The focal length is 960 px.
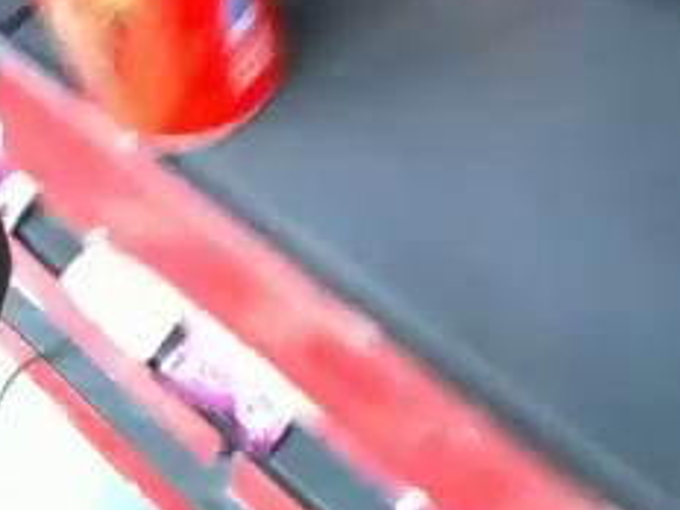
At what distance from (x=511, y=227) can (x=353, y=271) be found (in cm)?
4.6

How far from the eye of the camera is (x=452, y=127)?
11.67 inches

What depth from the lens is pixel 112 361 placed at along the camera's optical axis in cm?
76.1

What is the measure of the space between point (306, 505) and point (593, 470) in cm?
45.1

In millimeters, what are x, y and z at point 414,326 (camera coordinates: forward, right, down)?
(261, 20, 20)

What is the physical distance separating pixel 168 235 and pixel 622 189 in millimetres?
137

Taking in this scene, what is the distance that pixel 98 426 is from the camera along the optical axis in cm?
115.5

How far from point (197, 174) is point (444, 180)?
0.244 ft

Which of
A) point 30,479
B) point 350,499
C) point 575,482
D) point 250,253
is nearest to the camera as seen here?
point 575,482

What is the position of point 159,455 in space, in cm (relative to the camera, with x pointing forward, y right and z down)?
(111.5, -21.0, 23.5)

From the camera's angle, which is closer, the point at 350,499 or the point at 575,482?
the point at 575,482

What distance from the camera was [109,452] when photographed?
1.160m

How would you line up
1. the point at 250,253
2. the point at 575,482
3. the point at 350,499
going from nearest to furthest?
1. the point at 575,482
2. the point at 250,253
3. the point at 350,499

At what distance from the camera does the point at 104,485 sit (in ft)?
3.864

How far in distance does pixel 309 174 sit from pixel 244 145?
0.078 feet

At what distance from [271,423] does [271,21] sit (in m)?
0.446

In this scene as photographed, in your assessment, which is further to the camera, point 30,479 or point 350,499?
point 30,479

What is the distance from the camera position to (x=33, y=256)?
31.74 inches

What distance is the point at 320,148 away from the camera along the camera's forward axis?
0.973ft

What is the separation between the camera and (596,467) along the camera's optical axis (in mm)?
236

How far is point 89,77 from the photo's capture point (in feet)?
0.920

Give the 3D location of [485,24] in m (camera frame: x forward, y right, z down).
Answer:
(0.318, 0.046, -0.074)
